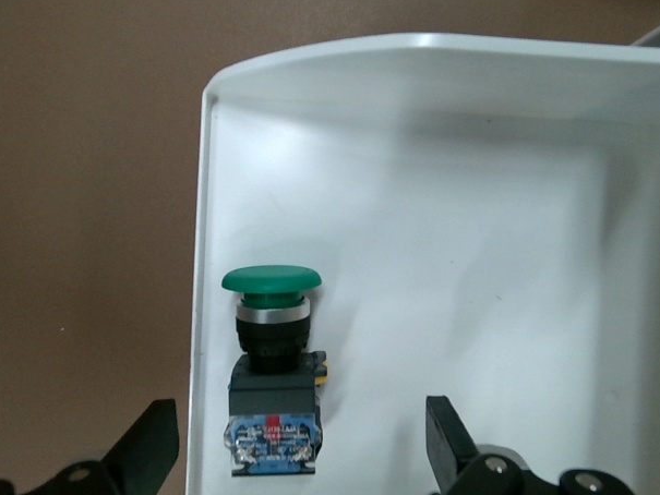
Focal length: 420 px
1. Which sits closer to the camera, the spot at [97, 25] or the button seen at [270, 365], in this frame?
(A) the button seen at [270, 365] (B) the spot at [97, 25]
(A) the button seen at [270, 365]
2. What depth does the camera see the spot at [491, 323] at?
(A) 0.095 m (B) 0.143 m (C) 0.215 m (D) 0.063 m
(C) 0.215 m
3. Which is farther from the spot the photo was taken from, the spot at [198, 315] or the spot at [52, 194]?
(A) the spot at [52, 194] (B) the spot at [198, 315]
(A) the spot at [52, 194]
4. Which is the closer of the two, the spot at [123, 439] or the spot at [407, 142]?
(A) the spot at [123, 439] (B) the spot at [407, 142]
(A) the spot at [123, 439]
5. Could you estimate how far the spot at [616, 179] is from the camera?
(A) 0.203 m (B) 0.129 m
(A) 0.203 m
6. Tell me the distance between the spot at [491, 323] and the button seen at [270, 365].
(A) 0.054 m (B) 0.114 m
(B) 0.114 m
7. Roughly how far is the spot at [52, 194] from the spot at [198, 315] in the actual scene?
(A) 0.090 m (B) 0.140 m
(B) 0.140 m
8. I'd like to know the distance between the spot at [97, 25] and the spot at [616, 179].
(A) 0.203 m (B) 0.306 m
(B) 0.306 m
